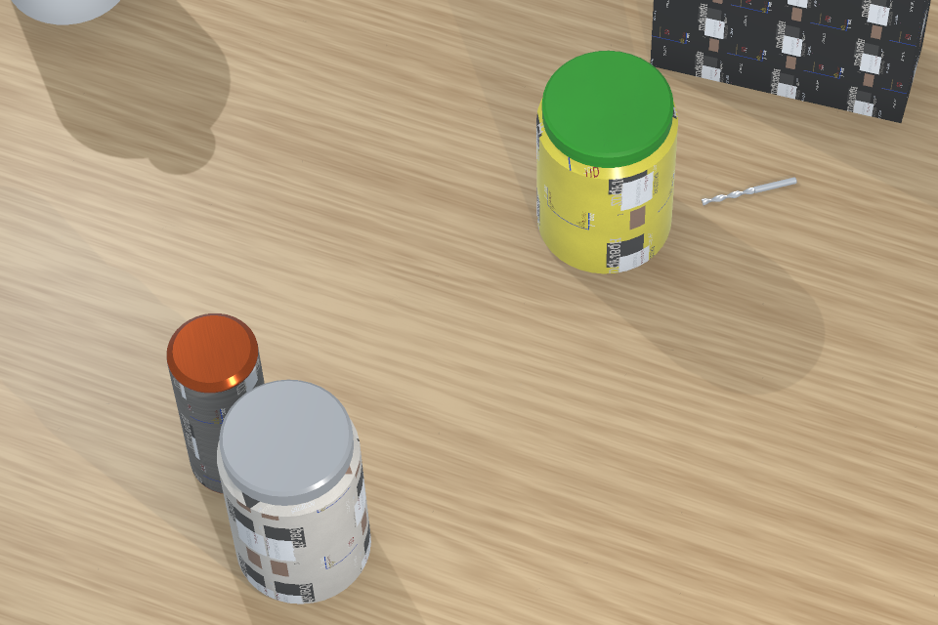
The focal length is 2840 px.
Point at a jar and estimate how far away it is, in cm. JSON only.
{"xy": [294, 491], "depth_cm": 157.9}
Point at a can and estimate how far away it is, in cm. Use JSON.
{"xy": [210, 383], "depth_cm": 162.3}
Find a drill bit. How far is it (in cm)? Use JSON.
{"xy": [752, 190], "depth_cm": 183.9}
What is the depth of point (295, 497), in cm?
158.1
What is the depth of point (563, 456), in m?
1.744
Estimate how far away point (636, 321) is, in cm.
179.3
